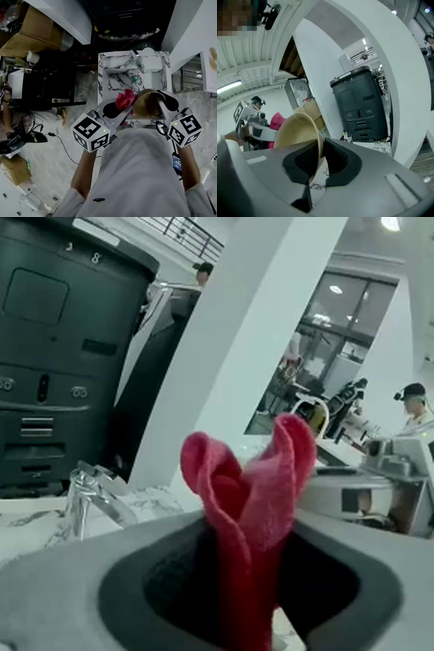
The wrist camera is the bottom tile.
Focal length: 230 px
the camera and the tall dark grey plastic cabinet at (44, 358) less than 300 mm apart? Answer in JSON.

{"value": false}

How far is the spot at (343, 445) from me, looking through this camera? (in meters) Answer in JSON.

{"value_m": 2.127}

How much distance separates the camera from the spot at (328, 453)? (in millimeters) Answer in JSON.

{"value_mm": 1891}

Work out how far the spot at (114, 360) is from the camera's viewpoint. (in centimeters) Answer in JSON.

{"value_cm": 72.7}

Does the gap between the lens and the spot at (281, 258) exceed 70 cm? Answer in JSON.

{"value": false}

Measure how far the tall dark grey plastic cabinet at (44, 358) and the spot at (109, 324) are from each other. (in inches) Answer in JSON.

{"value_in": 8.6}

